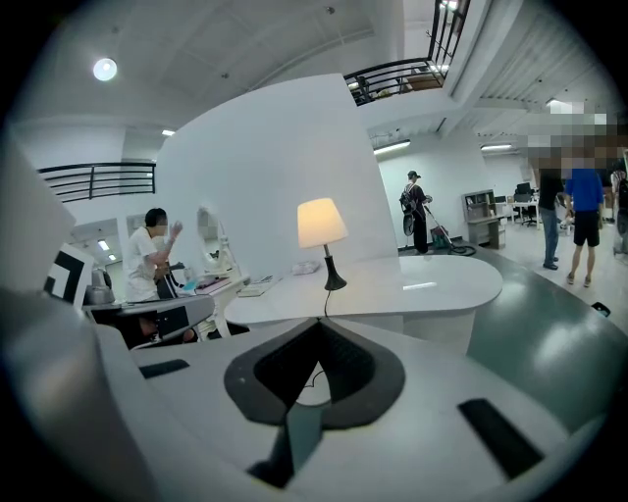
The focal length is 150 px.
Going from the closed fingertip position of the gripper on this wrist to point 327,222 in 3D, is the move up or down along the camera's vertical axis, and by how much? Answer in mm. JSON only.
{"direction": "up", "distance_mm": 145}

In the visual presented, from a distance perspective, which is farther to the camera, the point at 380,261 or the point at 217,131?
the point at 217,131

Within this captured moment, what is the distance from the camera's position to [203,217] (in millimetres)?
1461

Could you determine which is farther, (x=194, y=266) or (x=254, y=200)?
(x=194, y=266)

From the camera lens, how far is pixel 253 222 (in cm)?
116.4

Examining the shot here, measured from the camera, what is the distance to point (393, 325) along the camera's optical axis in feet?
1.274

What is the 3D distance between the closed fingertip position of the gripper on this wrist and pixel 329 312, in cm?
37.5

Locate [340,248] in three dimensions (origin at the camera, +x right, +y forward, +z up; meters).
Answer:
(0.145, 0.932, -0.007)

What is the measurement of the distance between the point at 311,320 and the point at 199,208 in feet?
6.381

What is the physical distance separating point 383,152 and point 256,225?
3.107 metres

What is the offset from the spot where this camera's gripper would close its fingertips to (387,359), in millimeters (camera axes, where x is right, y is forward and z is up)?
(39, -52, 2)

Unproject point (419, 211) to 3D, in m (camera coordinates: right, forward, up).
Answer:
(2.041, 2.577, 0.721)

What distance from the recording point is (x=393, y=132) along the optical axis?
2407mm

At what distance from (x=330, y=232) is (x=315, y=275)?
409mm

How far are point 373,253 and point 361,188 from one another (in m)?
0.390

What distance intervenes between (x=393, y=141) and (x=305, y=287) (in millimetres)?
3756

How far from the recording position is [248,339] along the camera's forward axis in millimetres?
77

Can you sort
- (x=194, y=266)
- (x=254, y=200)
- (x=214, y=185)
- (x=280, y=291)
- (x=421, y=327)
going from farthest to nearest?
1. (x=194, y=266)
2. (x=214, y=185)
3. (x=254, y=200)
4. (x=280, y=291)
5. (x=421, y=327)

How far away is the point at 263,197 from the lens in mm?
1073

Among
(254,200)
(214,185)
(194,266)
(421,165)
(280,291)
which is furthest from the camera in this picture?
(421,165)

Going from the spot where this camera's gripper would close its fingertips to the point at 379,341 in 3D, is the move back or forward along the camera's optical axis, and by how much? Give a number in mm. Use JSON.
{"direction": "back", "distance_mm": 35}

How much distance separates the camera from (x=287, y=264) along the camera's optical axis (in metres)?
1.113

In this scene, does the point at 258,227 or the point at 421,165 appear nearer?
the point at 258,227

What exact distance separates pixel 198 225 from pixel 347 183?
1727 millimetres

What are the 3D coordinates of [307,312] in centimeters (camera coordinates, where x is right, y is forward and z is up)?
(-3.2, 47.8, -22.0)

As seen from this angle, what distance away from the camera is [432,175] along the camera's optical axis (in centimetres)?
263.6

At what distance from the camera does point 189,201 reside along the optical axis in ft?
4.869
